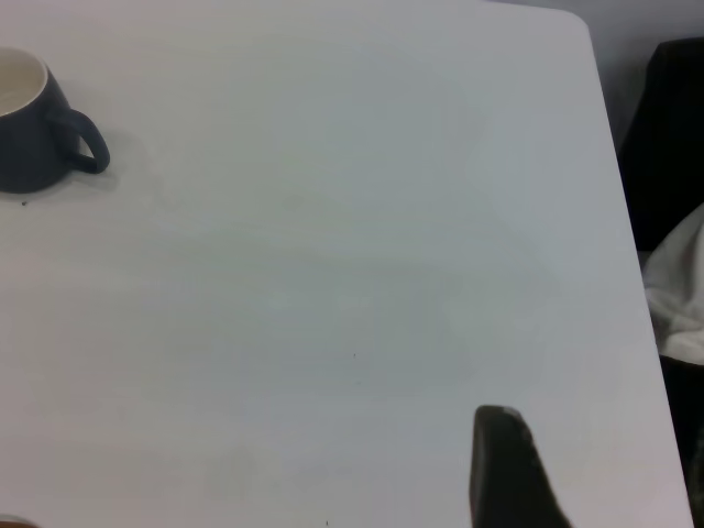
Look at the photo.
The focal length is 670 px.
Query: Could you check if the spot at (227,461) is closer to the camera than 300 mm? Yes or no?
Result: No.
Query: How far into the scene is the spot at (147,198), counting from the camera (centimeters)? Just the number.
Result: 57.5
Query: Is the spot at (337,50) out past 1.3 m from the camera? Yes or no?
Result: No.
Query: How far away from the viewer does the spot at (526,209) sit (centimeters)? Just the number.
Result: 60.8
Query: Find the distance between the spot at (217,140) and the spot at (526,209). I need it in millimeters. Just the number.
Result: 289
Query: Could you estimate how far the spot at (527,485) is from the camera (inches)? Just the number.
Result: 3.7
